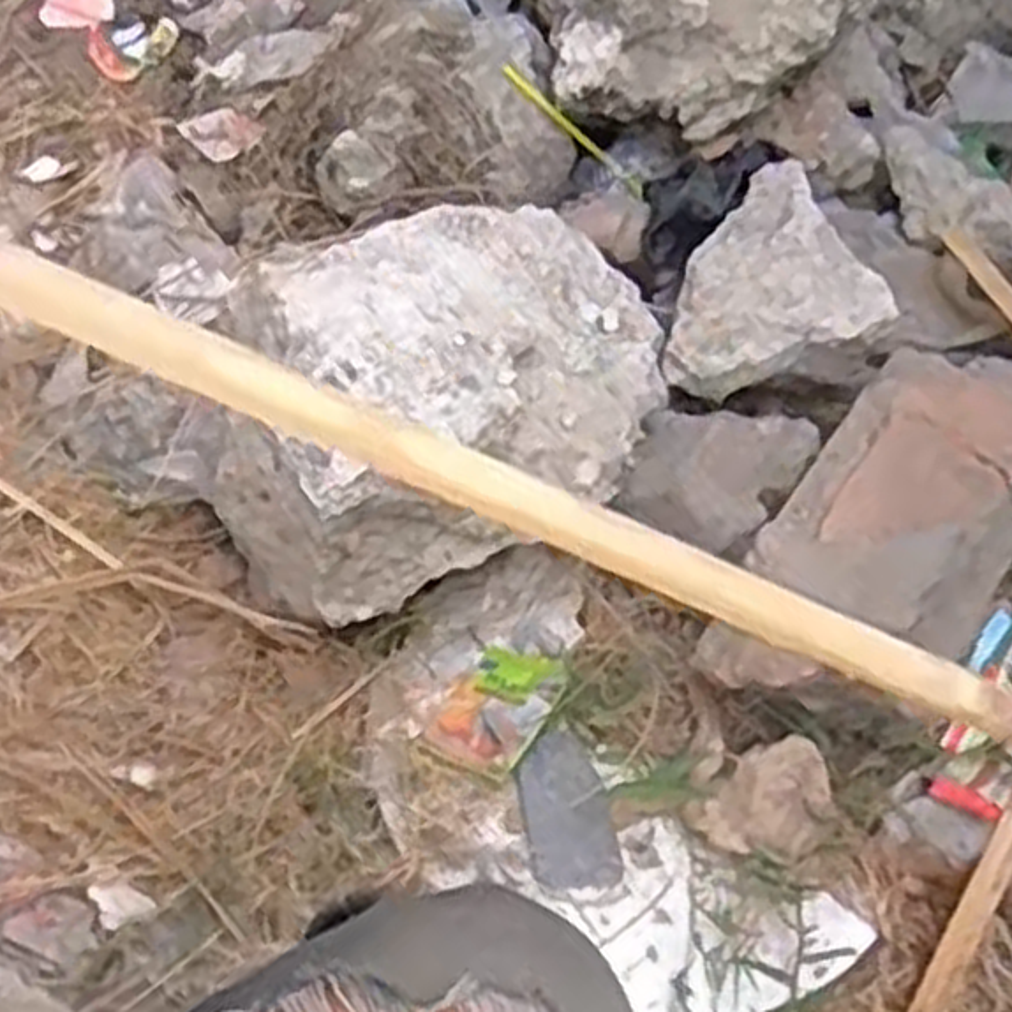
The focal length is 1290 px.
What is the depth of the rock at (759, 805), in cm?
86.6
